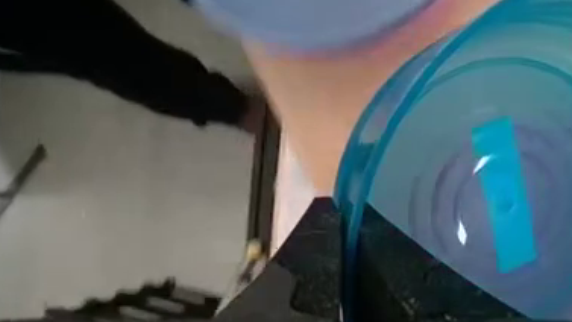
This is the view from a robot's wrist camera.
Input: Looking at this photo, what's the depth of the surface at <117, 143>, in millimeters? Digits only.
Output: 1507
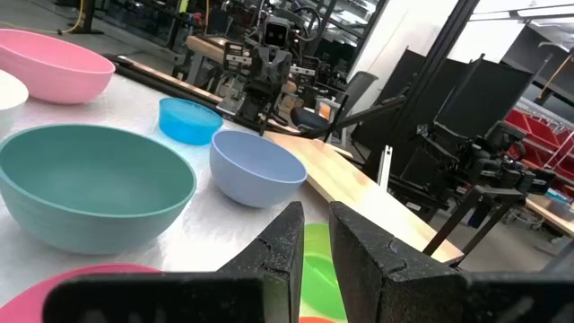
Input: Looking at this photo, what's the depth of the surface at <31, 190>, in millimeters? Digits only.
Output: 260
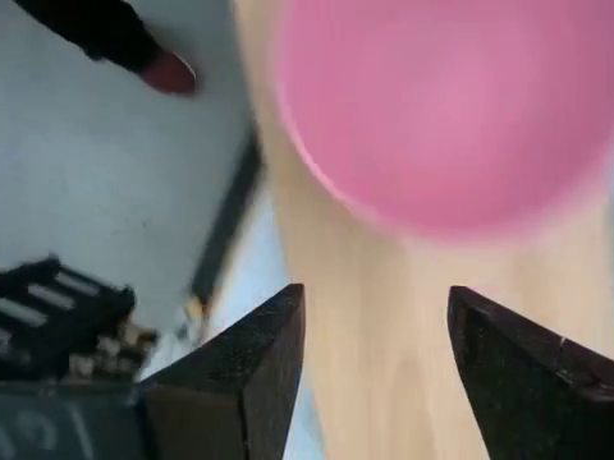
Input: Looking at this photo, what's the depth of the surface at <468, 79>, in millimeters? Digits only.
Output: 194
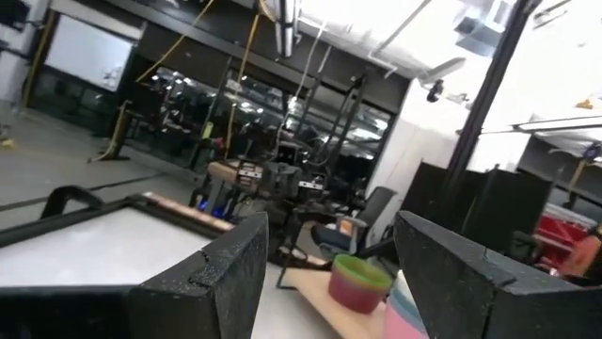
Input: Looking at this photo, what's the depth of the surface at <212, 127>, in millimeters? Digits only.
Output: 4573
